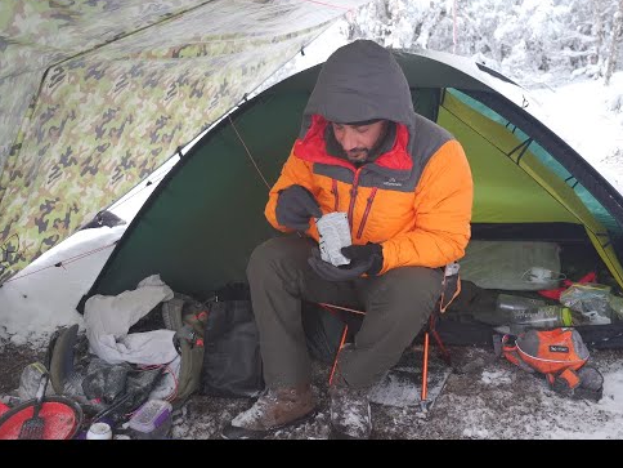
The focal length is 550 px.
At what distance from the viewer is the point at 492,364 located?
2.85 meters

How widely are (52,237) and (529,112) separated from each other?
275 cm

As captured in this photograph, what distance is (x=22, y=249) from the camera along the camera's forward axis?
3.03 meters

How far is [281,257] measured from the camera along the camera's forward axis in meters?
2.39

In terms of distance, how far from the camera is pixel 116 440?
7.27 ft

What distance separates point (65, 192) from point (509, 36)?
1157 centimetres

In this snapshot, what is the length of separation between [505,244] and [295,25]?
2.08 meters

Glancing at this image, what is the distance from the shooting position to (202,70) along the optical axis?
3.48 metres

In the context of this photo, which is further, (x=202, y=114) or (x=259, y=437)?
(x=202, y=114)

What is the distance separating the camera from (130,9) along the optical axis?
6.21ft

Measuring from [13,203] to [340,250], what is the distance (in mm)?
1754

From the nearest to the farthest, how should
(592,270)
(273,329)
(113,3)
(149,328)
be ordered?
(113,3)
(273,329)
(149,328)
(592,270)

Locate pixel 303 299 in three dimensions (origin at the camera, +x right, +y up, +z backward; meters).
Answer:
(-0.04, -0.30, -2.59)

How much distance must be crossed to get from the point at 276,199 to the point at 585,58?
12794 mm

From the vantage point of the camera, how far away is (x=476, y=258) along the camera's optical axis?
3.81m

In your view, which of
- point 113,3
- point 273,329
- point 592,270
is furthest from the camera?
point 592,270

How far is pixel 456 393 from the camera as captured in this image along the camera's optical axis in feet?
8.66

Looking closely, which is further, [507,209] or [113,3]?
[507,209]

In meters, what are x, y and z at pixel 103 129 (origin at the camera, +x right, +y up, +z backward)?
(-1.17, 0.58, -3.07)

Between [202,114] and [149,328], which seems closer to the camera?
[149,328]

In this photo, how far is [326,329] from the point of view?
285 cm

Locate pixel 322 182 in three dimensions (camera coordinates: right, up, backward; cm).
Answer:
(5, 23, -248)

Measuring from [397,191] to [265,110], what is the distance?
1316 mm
